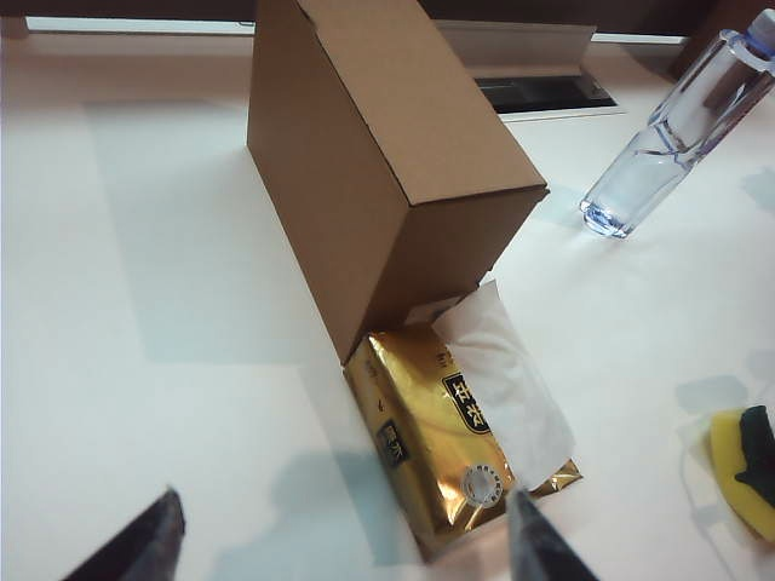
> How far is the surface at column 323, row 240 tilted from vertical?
2°
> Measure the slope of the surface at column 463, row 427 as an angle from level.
12°
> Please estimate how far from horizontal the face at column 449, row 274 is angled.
90°
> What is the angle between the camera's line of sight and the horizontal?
50°
